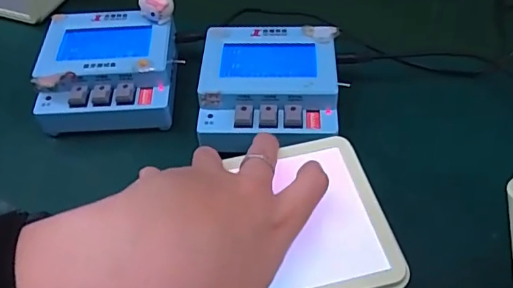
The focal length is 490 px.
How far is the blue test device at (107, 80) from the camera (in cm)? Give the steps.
Opposite edges: (35, 62), (184, 61)
Physical size ≈ 12.0 cm
Size in pixels = sqrt((184 - 35)^2 + (62 - 61)^2) = 149 px
Depth = focal length * physical size / size in pixels = 490 * 12.0 / 149 = 39.5 cm
